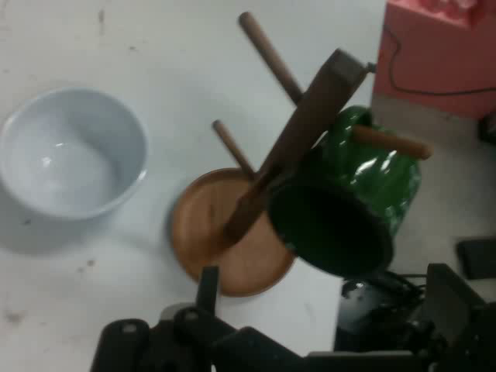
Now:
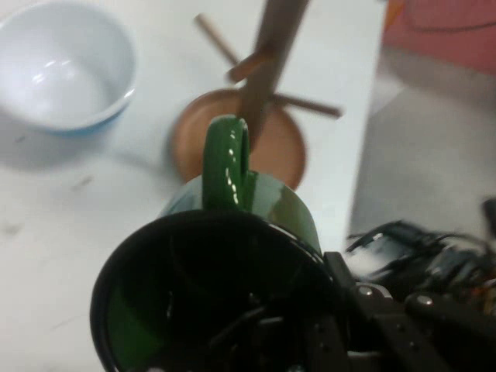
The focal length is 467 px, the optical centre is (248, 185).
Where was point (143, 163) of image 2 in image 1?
[145, 244]
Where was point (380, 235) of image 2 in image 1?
[362, 283]
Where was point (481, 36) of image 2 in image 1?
[457, 87]
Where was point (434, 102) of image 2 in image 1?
hidden
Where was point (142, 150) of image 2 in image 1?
[143, 231]
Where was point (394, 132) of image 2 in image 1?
hidden
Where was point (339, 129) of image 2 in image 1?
hidden
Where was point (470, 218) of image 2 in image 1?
[445, 261]
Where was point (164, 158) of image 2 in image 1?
[165, 238]
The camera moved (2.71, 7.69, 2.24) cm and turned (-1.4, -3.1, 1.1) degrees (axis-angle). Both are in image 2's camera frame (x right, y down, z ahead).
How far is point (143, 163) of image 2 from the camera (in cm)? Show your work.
In image 1: (145, 244)
Lens distortion: small
Corrected for the turn = (145, 244) rotated by (1.4, 3.1, -1.1) degrees = (172, 234)
Parallax in y = 234 − 163 = 71 px
Pixels from centre = 234 − 185 = 49 px
Depth = (focal length × move down − pixels from centre × move ahead) ÷ parallax = (467 × 7.69 − 49 × 2.24) ÷ 71 = (3591.23 − 109.76) ÷ 71 = 3481.47 ÷ 71 = 49.0 cm
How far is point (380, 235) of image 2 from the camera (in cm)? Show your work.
In image 1: (362, 283)
Lens distortion: small
Corrected for the turn = (362, 283) rotated by (1.4, 3.1, -1.1) degrees = (390, 270)
Parallax in y = 270 − 235 = 35 px
Pixels from centre = 270 − 185 = 85 px
Depth = (focal length × move down − pixels from centre × move ahead) ÷ parallax = (467 × 7.69 − 85 × 2.24) ÷ 35 = (3591.23 − 190.4) ÷ 35 = 3400.83 ÷ 35 = 97.2 cm
